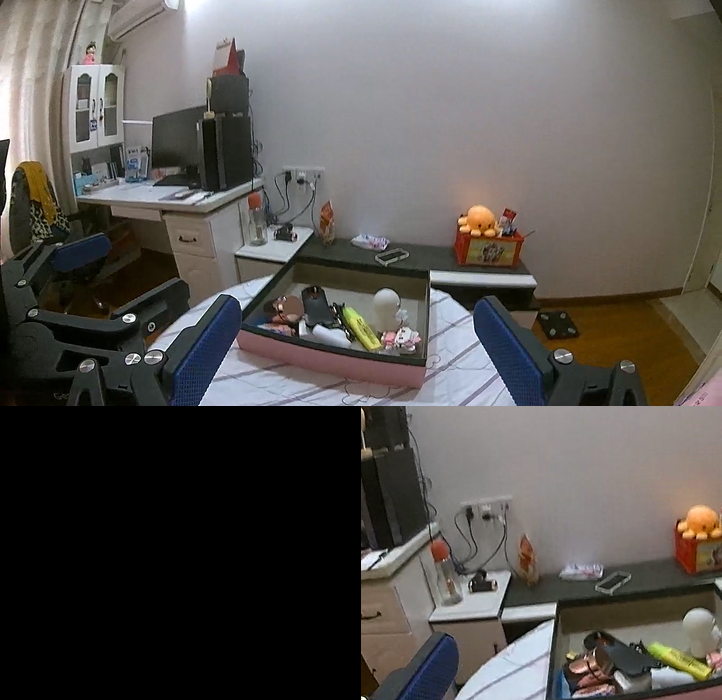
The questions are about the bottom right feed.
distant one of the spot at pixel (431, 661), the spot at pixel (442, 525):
spot at pixel (442, 525)
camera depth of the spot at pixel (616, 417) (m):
1.29
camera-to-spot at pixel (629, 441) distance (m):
1.33
